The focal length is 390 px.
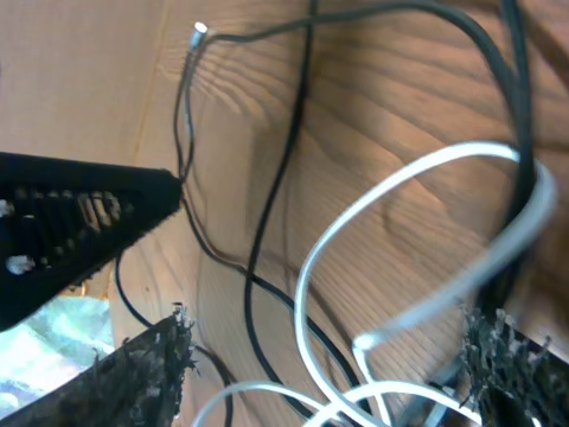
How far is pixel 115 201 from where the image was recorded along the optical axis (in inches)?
6.52

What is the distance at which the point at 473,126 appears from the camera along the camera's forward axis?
0.131 meters

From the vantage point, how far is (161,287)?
45.8cm

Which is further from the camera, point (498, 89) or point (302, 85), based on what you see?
point (302, 85)

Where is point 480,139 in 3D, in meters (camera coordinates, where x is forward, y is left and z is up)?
(0.128, -0.068, 0.026)

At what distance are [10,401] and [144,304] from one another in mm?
566

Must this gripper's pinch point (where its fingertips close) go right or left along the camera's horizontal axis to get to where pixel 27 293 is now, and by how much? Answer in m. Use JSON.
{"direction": "left", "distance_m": 0.099}

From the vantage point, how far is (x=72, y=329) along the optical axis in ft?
2.755

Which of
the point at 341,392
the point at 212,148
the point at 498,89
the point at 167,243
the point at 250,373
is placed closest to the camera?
the point at 498,89

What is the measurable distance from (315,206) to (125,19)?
612mm

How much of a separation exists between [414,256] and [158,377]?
10.1 cm

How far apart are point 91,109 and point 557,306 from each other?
741mm

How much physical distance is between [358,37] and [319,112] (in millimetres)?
44

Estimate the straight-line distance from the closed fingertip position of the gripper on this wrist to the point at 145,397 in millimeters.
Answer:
39

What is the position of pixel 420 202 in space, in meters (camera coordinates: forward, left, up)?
(0.147, -0.054, 0.004)

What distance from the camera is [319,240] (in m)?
0.202

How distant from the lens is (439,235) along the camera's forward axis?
0.137 meters

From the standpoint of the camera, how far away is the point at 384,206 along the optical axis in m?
0.164

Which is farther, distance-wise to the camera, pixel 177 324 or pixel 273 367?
pixel 273 367

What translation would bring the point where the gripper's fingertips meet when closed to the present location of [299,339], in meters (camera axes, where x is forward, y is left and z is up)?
(0.106, 0.000, -0.031)

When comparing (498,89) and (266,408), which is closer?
(498,89)

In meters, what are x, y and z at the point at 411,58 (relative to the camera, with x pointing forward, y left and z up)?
(0.161, -0.055, 0.067)

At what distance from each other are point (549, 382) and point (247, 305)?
21.8 cm

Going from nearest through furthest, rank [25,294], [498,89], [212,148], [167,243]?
[498,89]
[25,294]
[212,148]
[167,243]

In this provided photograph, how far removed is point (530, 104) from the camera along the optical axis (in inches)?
4.48

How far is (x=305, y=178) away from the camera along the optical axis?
0.223 m

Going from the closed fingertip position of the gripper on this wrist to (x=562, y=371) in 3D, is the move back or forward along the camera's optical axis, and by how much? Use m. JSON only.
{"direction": "back", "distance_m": 0.034}
